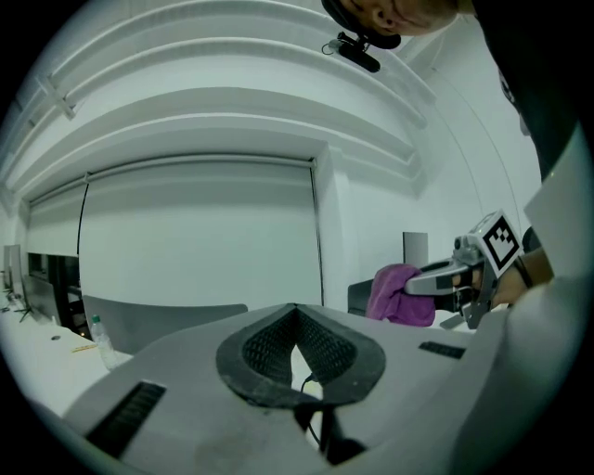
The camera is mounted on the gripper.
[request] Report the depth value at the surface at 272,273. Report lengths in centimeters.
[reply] About 76.4 centimeters from the camera.
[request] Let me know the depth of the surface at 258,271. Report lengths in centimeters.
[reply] 74.1 centimeters from the camera.
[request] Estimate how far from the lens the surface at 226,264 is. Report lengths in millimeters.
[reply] I'd estimate 694 millimeters.
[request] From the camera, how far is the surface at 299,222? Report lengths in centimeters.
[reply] Roughly 84.7 centimeters.
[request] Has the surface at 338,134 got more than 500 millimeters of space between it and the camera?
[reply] yes
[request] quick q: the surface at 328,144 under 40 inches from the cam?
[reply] yes
